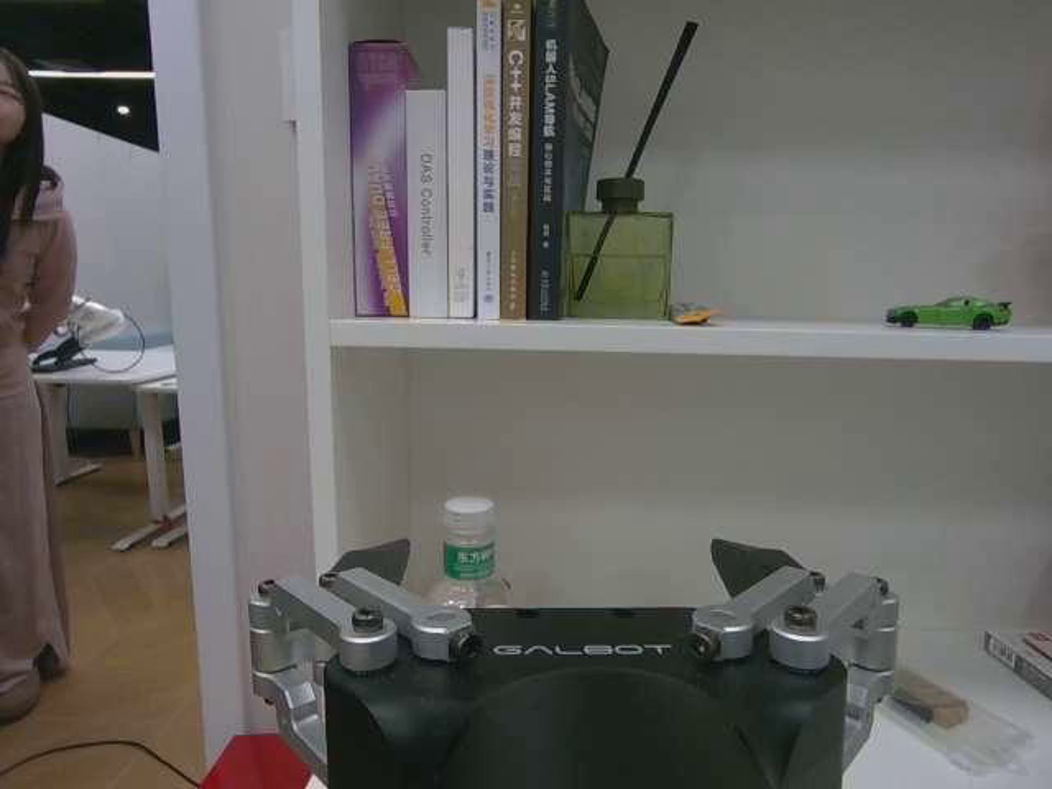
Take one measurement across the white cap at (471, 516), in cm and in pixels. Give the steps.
Actual size ≈ 3.8 cm
Edges: (444, 516), (493, 516)
Size in pixels = 493 - 444 = 49 px
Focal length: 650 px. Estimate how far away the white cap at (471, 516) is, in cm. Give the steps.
Depth = focal length × actual size / size in pixels = 650 × 3.8 / 49 = 50.4 cm
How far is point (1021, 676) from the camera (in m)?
0.639
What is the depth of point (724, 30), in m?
0.629
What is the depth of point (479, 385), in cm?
70.3
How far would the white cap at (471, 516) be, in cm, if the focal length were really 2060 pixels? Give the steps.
Depth = focal length × actual size / size in pixels = 2060 × 3.8 / 49 = 159.8 cm
